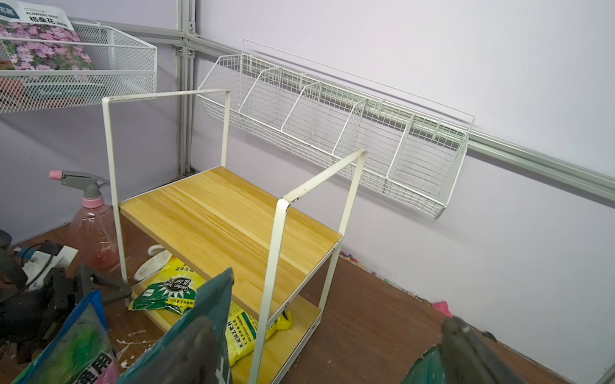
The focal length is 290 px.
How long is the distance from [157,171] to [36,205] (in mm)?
273

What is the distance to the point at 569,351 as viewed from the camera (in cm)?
57.8

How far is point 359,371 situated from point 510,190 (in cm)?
43.1

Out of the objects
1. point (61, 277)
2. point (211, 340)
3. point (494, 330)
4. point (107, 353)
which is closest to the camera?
point (211, 340)

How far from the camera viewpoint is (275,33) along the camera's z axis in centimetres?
66.2

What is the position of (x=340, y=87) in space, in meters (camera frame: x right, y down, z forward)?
(0.074, -0.213, 0.606)

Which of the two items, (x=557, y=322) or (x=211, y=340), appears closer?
(x=211, y=340)

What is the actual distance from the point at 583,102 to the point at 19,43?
900 mm

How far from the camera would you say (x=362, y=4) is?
1.802 ft

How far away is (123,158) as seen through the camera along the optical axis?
768mm

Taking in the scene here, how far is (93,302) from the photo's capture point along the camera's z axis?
0.906 feet

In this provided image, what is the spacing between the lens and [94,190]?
0.526m

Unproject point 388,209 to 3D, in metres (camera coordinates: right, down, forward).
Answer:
(0.197, 0.037, 0.671)

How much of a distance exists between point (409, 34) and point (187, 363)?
23.60 inches

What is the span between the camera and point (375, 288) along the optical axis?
27.78 inches

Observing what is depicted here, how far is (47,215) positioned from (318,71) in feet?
2.198

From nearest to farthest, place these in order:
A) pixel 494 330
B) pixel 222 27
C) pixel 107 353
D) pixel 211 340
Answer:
pixel 211 340 < pixel 107 353 < pixel 494 330 < pixel 222 27

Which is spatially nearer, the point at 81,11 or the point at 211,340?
the point at 211,340

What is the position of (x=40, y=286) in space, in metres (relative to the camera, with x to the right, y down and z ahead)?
(-0.351, 0.114, 0.410)

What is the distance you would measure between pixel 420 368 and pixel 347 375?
369 mm

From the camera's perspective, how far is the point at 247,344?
0.464 m

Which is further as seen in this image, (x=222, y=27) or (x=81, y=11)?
(x=222, y=27)

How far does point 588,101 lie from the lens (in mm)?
429
